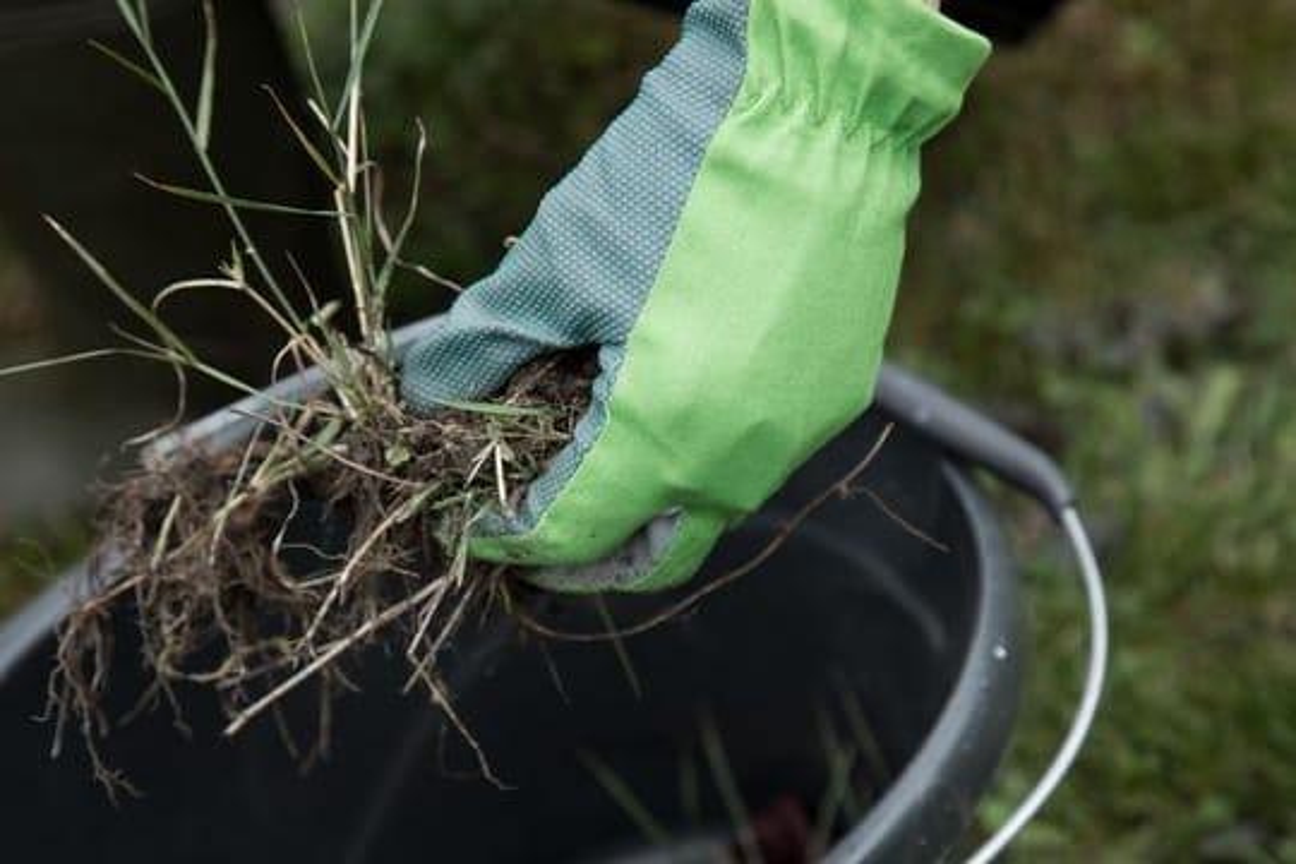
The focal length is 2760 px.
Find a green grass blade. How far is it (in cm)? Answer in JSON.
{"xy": [234, 200], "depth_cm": 70.5}
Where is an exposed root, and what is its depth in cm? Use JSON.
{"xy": [306, 553], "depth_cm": 79.2}
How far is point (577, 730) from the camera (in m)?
0.93
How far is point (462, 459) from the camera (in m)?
0.71
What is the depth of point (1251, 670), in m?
0.99
